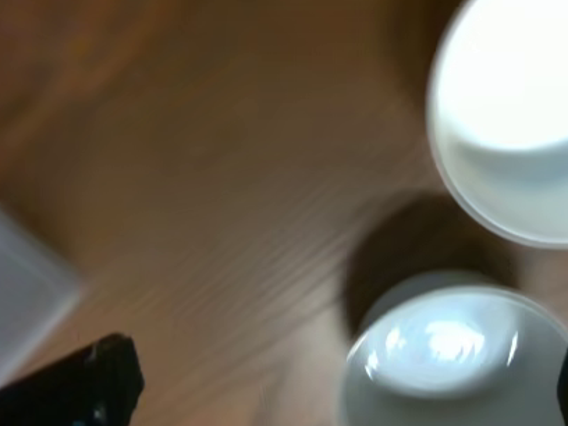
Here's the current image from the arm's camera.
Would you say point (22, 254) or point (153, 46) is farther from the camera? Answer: Point (22, 254).
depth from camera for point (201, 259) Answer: 9.8 in.
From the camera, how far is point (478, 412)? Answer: 9.7 in.
